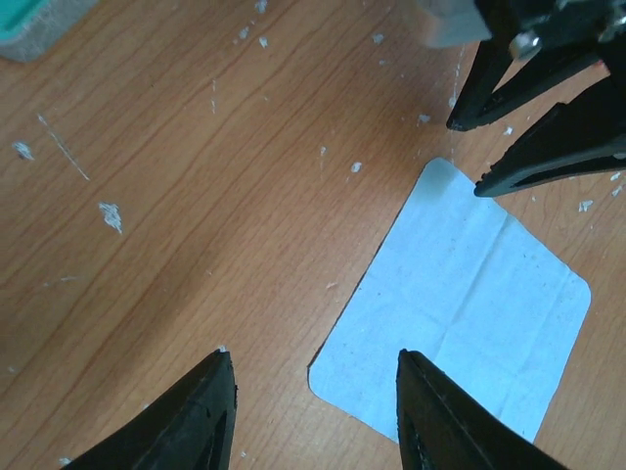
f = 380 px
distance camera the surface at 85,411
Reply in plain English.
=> The depth at the surface at 85,411 is 14.4 cm.
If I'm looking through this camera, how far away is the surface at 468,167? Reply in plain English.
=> Along the camera's viewing axis, the surface at 468,167 is 20.6 cm out.
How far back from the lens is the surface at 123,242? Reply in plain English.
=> From where the picture was taken, the surface at 123,242 is about 15.1 cm away.
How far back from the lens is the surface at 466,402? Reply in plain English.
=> The distance between the lens and the surface at 466,402 is 6.6 cm.
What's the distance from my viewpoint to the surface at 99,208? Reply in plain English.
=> In camera coordinates, the surface at 99,208 has a depth of 14.8 cm.
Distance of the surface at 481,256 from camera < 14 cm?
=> no
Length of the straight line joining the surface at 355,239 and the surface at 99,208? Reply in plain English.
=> The segment joining the surface at 355,239 and the surface at 99,208 has a length of 11.0 cm.
